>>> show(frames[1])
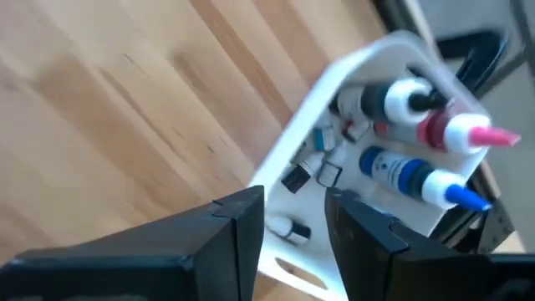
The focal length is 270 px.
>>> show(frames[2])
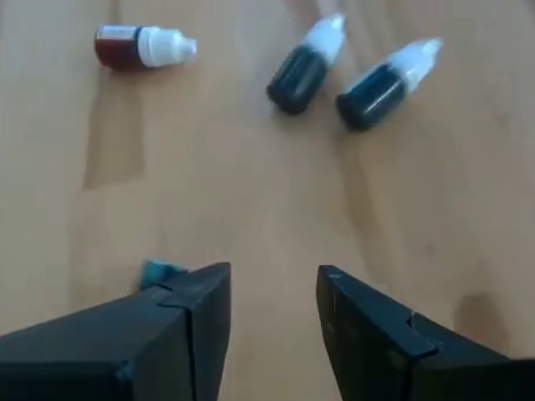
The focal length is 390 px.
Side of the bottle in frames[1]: right.
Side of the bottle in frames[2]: right.
